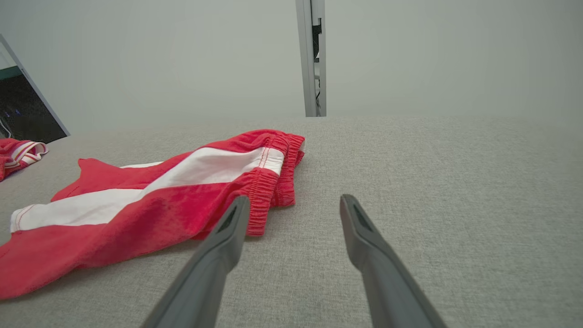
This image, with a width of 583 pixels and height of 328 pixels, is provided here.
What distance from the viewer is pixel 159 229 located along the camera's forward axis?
0.18 m

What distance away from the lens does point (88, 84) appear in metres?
0.73

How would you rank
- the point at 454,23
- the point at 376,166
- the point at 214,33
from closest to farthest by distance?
the point at 376,166, the point at 454,23, the point at 214,33

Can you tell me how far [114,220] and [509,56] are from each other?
834 millimetres

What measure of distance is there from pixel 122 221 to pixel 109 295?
2.33 inches

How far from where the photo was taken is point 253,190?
172 mm

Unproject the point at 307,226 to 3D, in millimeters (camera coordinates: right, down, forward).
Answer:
(14, 39, 195)

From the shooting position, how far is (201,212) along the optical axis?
0.18m

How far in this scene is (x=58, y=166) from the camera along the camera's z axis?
1.167ft

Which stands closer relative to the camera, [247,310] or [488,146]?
[247,310]

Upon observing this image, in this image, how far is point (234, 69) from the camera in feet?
2.12

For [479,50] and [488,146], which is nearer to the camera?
[488,146]

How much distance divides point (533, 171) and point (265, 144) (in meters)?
0.28

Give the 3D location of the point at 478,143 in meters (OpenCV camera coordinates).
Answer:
(0.241, -0.049, 0.282)

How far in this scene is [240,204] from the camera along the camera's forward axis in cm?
9.6

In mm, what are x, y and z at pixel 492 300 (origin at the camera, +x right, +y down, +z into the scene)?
(130, 76, 139)

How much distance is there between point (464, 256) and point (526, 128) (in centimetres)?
29.8

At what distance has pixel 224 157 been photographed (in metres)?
0.18

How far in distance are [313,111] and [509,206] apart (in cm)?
57.5

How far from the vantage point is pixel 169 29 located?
1.990ft

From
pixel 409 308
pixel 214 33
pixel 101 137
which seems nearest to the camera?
pixel 409 308

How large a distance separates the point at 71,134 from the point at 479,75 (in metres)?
1.40
